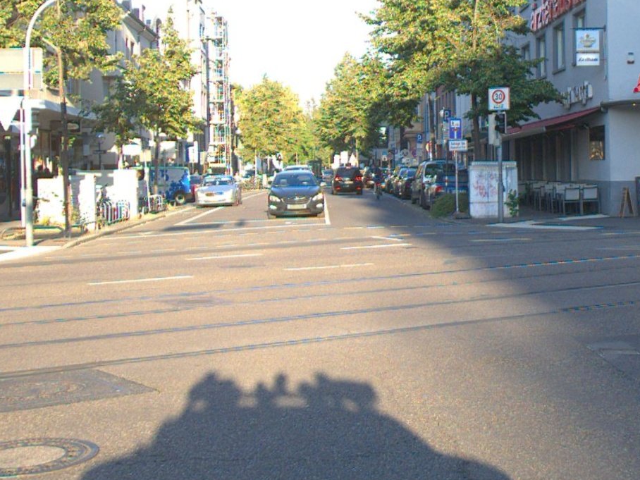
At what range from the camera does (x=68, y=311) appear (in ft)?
41.4

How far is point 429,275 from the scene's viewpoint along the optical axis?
51.6ft

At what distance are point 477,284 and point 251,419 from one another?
7767mm

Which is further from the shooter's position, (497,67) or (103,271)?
(497,67)

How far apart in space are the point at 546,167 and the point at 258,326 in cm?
3460

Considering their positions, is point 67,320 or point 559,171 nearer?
point 67,320

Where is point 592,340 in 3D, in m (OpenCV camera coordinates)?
(2.28, 0.81, 9.44)

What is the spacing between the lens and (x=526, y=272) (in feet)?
51.0

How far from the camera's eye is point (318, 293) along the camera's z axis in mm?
13764

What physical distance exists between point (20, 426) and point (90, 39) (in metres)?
26.0

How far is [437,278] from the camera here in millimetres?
15086

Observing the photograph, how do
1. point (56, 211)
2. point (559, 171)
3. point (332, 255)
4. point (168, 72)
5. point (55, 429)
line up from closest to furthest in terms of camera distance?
point (55, 429), point (332, 255), point (56, 211), point (559, 171), point (168, 72)

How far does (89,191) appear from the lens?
109ft

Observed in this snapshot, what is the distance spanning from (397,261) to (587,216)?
16.2 meters

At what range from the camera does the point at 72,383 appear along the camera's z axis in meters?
8.13

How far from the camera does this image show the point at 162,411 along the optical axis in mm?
7032

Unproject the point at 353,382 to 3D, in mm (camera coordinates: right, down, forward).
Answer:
(234, 928, 7900)

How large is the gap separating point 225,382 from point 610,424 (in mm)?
2803

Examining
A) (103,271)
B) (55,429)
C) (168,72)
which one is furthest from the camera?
(168,72)

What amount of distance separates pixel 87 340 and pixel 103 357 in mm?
926

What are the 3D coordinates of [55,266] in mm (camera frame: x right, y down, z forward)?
(-4410, 416, 19627)

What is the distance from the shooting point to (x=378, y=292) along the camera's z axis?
13.6 m

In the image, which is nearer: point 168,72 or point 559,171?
point 559,171
